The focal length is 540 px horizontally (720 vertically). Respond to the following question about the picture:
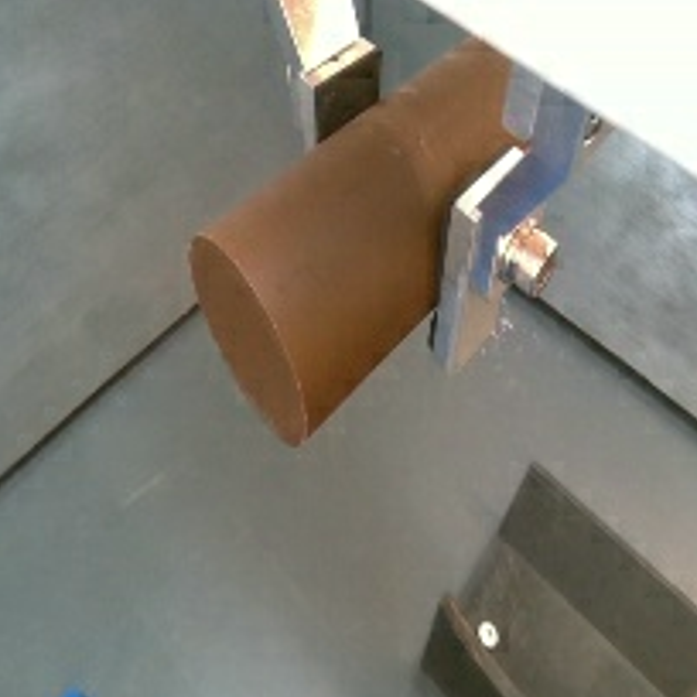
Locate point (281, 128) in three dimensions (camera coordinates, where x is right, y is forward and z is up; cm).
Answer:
(-5.5, 45.1, 13.7)

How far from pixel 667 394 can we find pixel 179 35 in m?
0.404

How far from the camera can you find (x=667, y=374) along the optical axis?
0.371 m

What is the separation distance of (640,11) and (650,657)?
0.971 ft

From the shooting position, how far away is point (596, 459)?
35.7 centimetres

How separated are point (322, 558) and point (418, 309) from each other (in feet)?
0.722

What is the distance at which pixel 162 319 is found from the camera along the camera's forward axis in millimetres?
397

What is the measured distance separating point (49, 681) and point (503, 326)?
0.345 m

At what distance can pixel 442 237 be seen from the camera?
12.9 cm

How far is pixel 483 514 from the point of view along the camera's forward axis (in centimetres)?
33.6

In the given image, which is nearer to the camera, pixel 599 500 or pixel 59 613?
pixel 59 613

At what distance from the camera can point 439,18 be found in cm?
46.3

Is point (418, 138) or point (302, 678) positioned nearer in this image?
point (418, 138)

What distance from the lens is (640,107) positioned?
69 millimetres

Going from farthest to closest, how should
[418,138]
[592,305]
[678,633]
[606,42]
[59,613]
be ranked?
[592,305]
[59,613]
[678,633]
[418,138]
[606,42]

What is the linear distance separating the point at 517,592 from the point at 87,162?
13.64 inches

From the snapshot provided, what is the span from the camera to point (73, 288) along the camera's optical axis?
36.3cm

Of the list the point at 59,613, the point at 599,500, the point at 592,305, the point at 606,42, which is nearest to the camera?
the point at 606,42

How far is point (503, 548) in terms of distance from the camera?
0.318m

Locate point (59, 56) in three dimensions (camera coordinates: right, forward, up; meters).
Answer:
(-0.189, 0.360, 0.143)

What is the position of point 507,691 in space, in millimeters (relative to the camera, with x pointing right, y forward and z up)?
(71, 231, -115)

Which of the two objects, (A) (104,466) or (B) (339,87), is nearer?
(B) (339,87)
